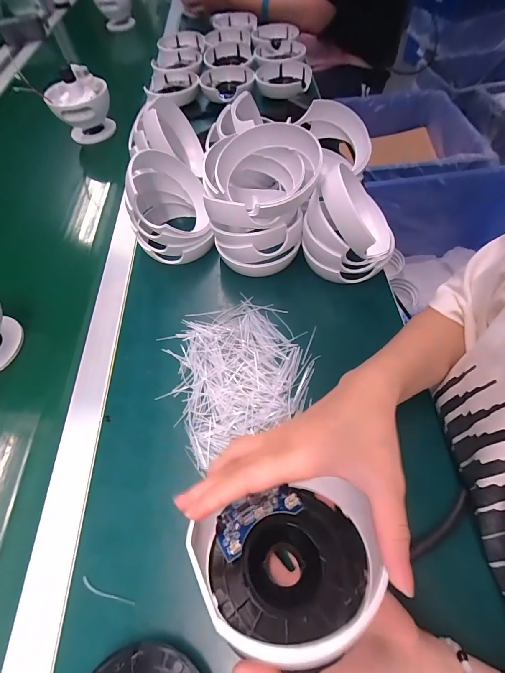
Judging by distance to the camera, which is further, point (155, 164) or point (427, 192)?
point (427, 192)

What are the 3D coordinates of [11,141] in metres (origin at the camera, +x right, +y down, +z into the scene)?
(-0.505, -0.409, 0.666)

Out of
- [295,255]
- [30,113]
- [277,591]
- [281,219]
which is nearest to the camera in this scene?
[277,591]

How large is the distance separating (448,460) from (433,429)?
29 millimetres

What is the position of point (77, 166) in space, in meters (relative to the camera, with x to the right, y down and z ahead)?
(-0.389, -0.377, 0.706)

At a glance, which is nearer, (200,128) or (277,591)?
(277,591)

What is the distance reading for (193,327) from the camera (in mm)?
390

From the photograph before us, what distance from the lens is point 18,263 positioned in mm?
818

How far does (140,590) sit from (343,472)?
21.2 centimetres

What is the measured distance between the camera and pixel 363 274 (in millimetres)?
401

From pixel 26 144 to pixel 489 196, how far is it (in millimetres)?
1113

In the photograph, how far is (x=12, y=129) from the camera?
652 millimetres

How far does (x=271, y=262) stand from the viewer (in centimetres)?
40.4

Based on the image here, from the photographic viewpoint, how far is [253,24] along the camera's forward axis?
0.85 metres

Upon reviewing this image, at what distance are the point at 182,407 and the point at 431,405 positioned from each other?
253mm

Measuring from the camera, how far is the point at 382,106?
41.71 inches

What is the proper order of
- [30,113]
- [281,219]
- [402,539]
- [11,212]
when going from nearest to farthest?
[402,539]
[281,219]
[30,113]
[11,212]

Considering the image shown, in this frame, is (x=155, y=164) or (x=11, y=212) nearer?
(x=155, y=164)

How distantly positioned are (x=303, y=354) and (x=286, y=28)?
3.140ft

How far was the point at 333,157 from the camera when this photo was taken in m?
0.49

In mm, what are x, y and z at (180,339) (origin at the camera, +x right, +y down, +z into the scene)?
(-87, 4, 382)

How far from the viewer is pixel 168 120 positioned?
0.49 meters

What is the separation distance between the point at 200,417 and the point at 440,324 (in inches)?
9.88
